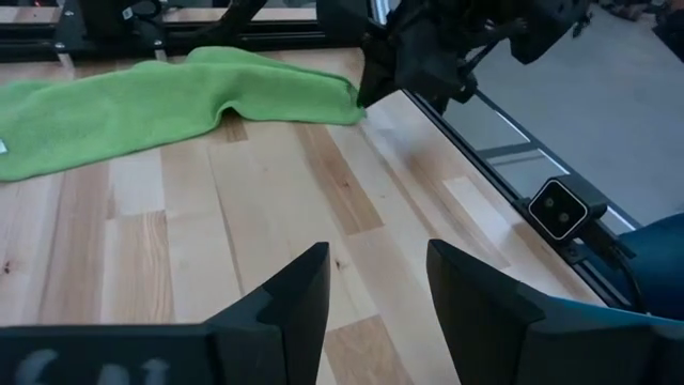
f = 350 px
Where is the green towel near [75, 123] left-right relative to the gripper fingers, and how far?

The off-center distance of the green towel from the gripper centerline is 0.276 meters to the left.

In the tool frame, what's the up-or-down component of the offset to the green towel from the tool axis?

In the gripper frame, the vertical correction needed to align with the green towel is 0.008 meters up.

